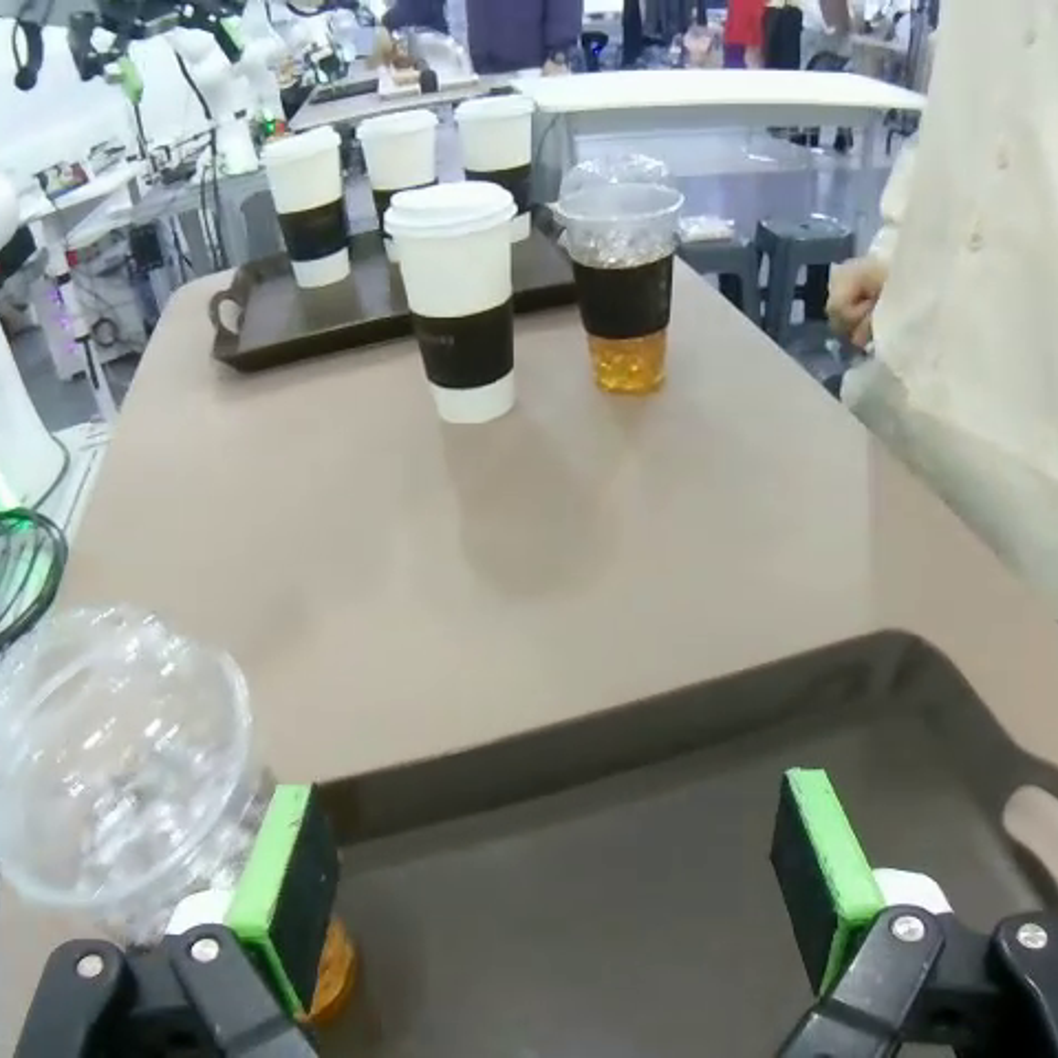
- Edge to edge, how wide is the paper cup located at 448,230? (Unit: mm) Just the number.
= 73
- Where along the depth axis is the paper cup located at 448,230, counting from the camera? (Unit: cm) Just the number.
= 47.4
